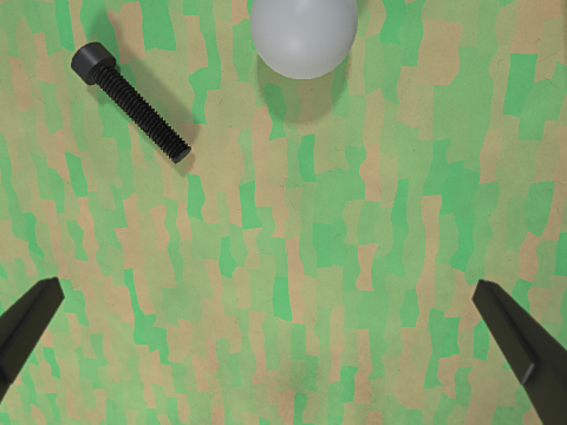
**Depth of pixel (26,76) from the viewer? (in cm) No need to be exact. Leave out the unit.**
28

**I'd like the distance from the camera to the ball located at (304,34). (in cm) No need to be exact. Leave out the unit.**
19

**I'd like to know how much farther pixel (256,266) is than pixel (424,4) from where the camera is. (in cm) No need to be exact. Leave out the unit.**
7

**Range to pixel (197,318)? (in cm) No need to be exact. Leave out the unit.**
32

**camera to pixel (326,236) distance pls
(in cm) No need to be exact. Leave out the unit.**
28

